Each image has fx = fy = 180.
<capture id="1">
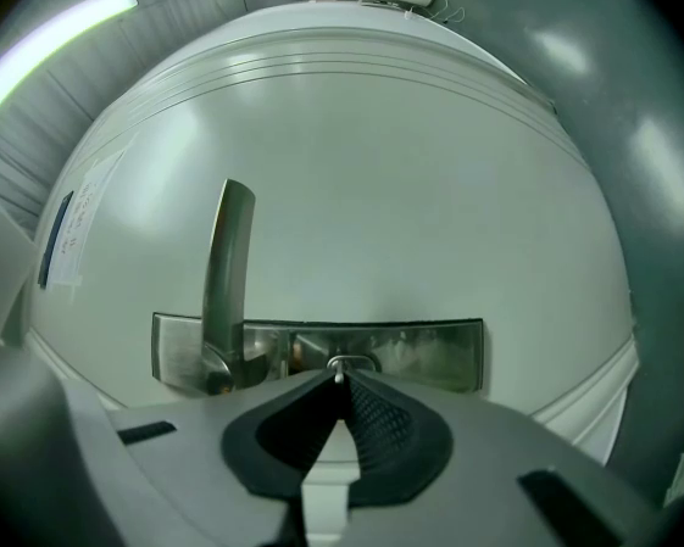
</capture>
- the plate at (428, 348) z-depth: 5 in
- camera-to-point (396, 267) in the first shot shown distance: 6 in
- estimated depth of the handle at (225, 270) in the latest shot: 4 in
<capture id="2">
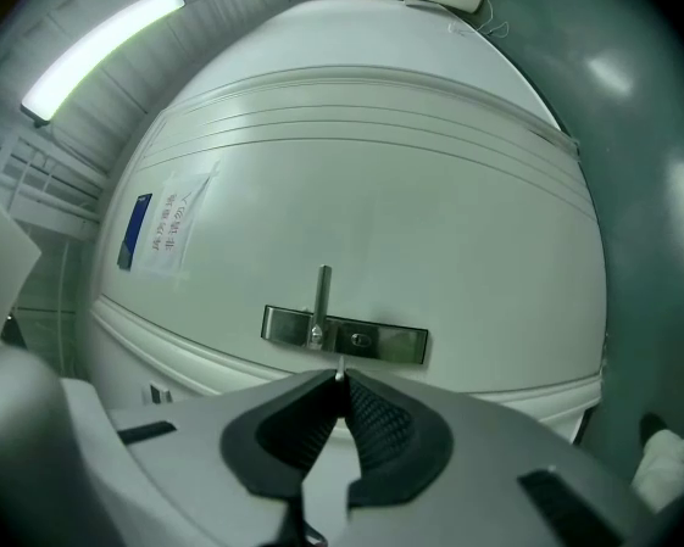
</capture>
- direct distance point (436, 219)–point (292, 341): 16 in
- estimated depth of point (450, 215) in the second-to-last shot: 7 in
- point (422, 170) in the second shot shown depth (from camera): 16 in
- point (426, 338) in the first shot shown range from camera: 5 in
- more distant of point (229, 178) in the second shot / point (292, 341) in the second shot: Point (229, 178) in the second shot
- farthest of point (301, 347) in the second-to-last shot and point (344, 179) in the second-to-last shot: Point (344, 179) in the second-to-last shot
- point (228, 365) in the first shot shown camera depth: 3 in
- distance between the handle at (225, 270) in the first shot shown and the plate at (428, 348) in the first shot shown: 6 in
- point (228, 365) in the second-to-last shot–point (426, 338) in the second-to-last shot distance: 6 in
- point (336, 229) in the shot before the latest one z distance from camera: 7 in
